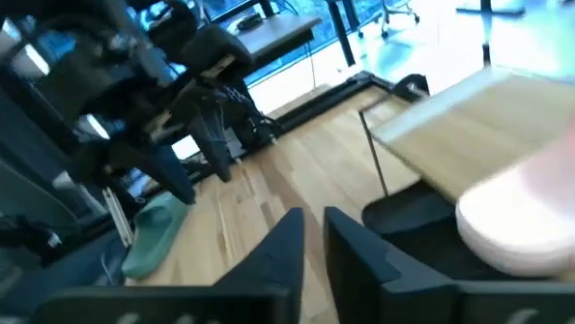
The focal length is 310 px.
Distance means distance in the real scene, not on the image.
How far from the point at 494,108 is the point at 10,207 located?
6.105ft

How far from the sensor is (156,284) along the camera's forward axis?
0.586 metres

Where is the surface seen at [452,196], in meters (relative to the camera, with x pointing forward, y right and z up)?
(0.294, 0.156, -0.033)

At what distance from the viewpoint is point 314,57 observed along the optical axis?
11.474 ft

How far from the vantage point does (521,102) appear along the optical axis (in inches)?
13.79

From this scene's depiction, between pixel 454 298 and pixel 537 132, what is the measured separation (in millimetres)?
356

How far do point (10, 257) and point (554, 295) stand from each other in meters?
1.941

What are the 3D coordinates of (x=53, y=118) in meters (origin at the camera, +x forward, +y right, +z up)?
(0.672, -0.505, 0.094)

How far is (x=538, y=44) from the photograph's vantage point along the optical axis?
2335mm

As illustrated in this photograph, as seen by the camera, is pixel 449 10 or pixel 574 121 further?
pixel 449 10

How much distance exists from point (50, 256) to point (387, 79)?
0.989 metres

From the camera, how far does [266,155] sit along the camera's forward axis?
79.9 centimetres

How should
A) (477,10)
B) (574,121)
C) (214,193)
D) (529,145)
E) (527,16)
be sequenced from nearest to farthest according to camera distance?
1. (574,121)
2. (529,145)
3. (214,193)
4. (527,16)
5. (477,10)

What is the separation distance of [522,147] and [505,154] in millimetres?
16

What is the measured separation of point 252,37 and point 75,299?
133.7 centimetres

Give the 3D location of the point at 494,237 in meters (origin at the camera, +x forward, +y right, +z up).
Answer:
(0.215, 0.143, -0.052)

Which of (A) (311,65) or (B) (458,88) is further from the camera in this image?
(A) (311,65)

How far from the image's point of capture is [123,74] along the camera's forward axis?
9.90 inches

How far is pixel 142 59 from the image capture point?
0.848ft

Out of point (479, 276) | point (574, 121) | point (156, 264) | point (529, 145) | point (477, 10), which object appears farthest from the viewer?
point (477, 10)

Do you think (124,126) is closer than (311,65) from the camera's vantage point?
Yes

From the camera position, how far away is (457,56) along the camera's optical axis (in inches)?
103.57

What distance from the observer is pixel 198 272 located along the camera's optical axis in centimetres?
56.9
